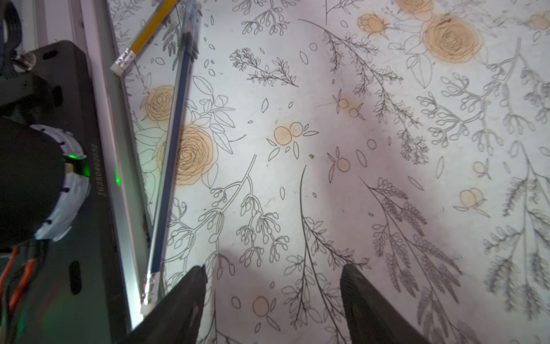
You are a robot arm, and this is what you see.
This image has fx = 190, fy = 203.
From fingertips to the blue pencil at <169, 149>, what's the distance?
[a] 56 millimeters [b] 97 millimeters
b
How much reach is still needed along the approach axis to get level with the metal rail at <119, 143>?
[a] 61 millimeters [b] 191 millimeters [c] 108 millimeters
a
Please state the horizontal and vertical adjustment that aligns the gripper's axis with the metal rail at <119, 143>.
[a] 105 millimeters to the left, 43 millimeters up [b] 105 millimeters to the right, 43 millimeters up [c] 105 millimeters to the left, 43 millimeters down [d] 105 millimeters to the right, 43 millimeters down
a
